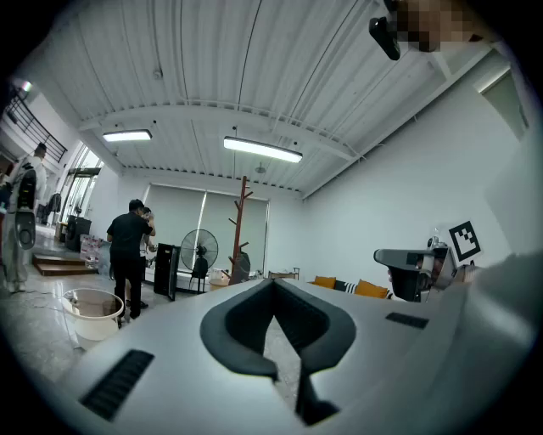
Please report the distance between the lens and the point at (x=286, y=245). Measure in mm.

Roughly 3338mm.

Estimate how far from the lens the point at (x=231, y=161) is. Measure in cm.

Roughly 253.7cm.

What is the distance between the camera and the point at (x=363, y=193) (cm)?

Roughly 189.7cm.

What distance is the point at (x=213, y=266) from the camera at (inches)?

Roughly 112.0in.

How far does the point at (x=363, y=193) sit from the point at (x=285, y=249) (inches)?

Roughly 88.2in.

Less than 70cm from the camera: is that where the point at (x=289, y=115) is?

No.

